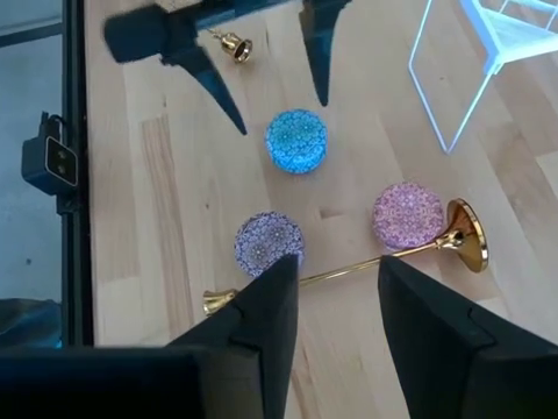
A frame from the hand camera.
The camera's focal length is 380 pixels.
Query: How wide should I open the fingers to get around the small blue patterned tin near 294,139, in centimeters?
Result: 6.2
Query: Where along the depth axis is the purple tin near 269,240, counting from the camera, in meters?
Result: 0.339
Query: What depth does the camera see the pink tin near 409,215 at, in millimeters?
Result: 339
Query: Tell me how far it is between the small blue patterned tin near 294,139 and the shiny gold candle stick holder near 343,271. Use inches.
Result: 5.4
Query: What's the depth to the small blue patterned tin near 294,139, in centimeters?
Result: 37.6
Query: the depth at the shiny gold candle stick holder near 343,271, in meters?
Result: 0.351
